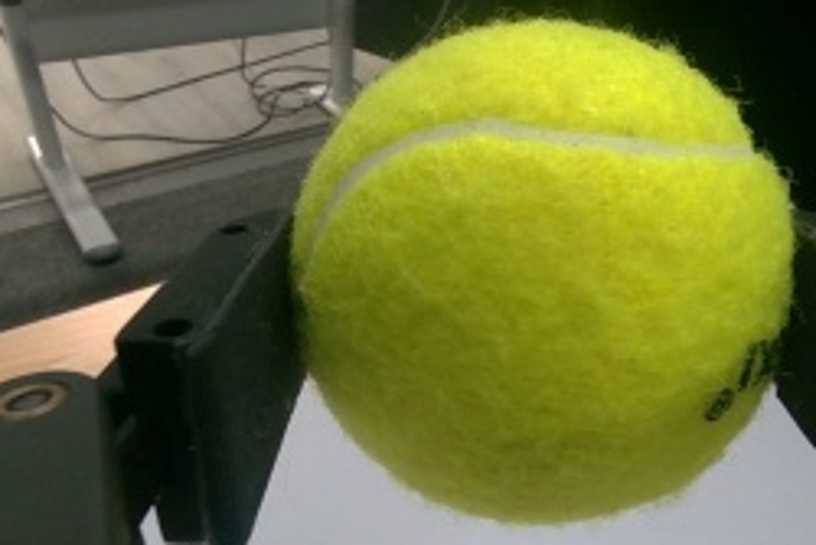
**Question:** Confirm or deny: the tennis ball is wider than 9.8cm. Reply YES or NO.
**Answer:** NO

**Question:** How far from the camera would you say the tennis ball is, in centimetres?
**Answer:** The camera is 8.1cm from the tennis ball.

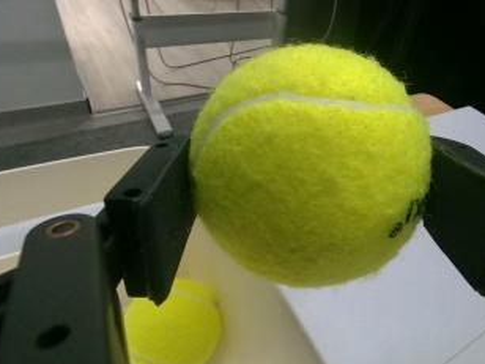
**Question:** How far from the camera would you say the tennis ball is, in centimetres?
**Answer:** The camera is 8.1cm from the tennis ball.

